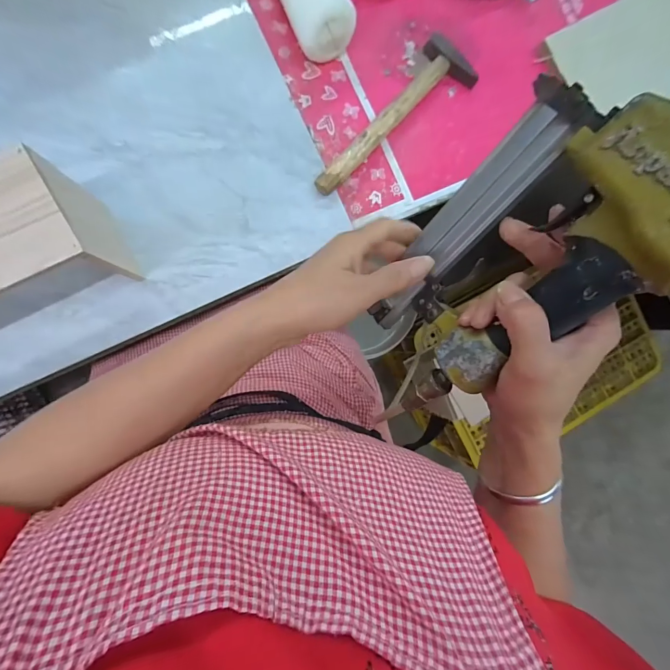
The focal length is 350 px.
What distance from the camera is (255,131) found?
0.394m

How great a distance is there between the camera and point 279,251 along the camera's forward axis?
0.392 meters

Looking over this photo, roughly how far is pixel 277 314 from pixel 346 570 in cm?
15.3

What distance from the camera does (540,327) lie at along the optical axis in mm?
216

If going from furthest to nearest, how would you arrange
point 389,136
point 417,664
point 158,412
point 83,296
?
1. point 389,136
2. point 83,296
3. point 158,412
4. point 417,664

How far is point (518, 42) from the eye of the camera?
464 mm

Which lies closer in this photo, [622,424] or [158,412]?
[158,412]

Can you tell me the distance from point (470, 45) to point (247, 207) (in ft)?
1.177

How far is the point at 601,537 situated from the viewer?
4.137 ft

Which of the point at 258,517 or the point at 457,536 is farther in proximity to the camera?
the point at 457,536

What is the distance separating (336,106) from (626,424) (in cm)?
150.3

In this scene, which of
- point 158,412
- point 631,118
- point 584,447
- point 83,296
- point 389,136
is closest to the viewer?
point 631,118

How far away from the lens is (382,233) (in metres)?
0.290

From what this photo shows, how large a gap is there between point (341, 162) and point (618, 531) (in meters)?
1.608

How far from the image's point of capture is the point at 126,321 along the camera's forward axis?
0.375 meters

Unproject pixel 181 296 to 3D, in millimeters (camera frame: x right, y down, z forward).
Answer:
(-163, -41, 376)

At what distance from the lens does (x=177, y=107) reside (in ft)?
1.262

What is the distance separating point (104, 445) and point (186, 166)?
297 millimetres

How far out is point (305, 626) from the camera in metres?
0.143

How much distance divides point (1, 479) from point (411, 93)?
50.5 cm

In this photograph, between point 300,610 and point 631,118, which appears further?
point 631,118

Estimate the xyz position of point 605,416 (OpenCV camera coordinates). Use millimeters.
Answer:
(984, 297, 1285)

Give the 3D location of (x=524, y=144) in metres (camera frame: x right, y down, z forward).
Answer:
(0.127, -0.128, 0.237)
